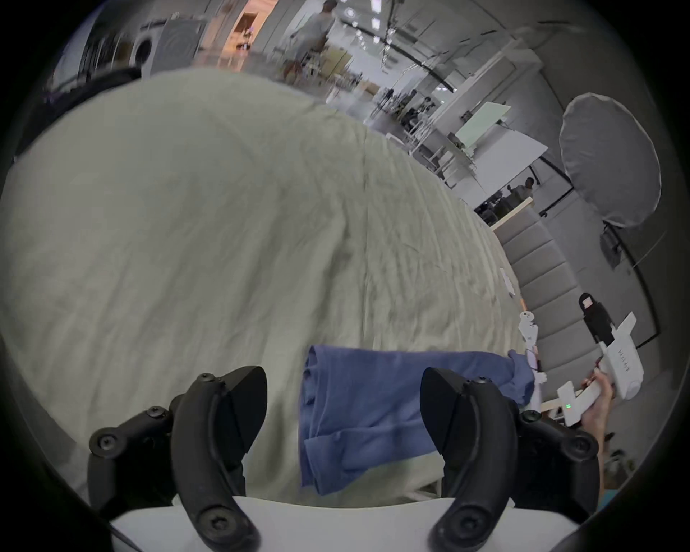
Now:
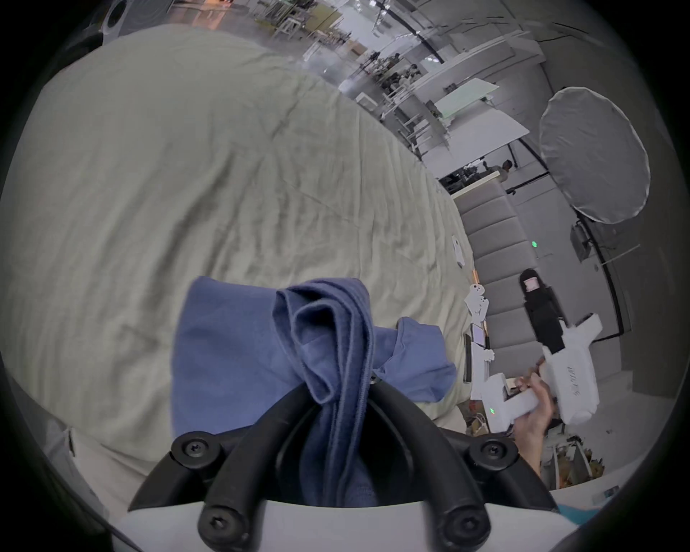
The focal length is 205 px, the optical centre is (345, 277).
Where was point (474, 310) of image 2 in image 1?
[527, 336]
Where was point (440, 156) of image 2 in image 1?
[469, 188]
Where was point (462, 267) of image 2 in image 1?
[513, 297]
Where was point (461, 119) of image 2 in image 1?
[482, 146]
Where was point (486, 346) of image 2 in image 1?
[539, 369]
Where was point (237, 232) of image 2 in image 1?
[372, 281]
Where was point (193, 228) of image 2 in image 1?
[338, 277]
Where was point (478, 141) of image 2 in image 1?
[503, 167]
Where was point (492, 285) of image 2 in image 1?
[540, 310]
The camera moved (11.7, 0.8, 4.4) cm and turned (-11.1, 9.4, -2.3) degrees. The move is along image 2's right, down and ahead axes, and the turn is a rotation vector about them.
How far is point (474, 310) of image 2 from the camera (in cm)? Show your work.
Match in image 1: (527, 336)
Lens distortion: too large to triangulate
Depth ~ 73.0 cm
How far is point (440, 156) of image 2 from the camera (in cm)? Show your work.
Match in image 1: (469, 188)
Lens distortion: too large to triangulate
Depth ~ 266.8 cm
